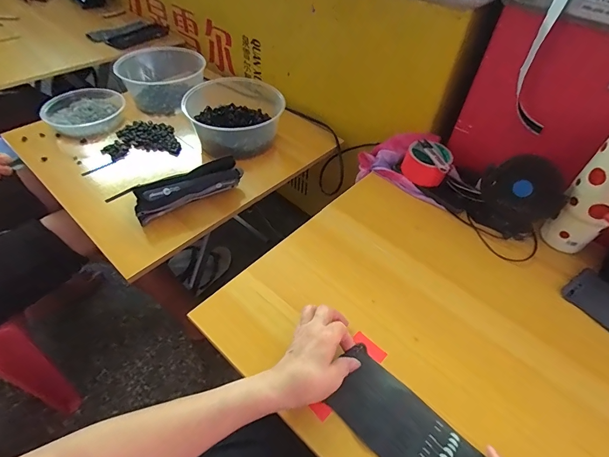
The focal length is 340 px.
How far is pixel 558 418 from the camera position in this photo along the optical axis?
0.417 meters

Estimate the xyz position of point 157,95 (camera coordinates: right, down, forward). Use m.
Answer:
(-0.411, -0.371, 0.955)

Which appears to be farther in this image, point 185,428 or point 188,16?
point 188,16

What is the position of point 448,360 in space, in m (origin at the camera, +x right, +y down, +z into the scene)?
(0.200, 0.183, 0.475)

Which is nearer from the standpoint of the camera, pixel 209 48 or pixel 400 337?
pixel 400 337

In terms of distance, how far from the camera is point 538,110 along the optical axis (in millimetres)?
586

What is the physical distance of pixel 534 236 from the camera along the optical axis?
624 mm

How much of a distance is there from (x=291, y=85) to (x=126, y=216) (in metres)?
0.588

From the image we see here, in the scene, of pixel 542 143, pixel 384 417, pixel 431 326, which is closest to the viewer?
pixel 384 417

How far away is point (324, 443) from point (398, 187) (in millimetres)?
485

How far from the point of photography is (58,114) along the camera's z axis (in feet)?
2.967

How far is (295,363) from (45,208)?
71.1cm

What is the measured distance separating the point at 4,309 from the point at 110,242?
0.238m

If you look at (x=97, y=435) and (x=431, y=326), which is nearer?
(x=97, y=435)

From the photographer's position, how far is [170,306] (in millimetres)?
1104

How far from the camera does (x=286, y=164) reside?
924 mm

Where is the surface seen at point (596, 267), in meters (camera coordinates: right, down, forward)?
(0.500, 0.066, 0.586)

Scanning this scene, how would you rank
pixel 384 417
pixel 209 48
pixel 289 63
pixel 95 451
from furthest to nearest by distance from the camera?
pixel 209 48 > pixel 289 63 > pixel 384 417 > pixel 95 451

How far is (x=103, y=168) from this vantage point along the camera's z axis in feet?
2.608

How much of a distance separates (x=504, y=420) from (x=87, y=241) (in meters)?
0.899

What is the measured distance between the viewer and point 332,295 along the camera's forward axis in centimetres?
52.0

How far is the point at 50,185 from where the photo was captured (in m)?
0.759

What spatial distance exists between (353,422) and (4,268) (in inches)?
28.04
